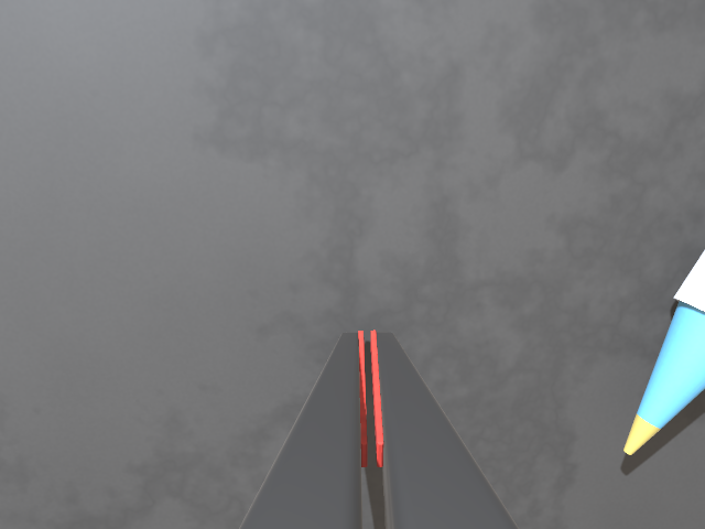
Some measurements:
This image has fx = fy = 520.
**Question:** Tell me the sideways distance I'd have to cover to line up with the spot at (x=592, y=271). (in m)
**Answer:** 0.045 m to the right

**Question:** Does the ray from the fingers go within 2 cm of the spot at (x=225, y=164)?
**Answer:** no

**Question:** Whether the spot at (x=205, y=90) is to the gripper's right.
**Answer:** no

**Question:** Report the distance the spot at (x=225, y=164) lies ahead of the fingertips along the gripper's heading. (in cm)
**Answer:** 0.8 cm

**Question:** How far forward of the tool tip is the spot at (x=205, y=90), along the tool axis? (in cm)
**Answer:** 1.0 cm

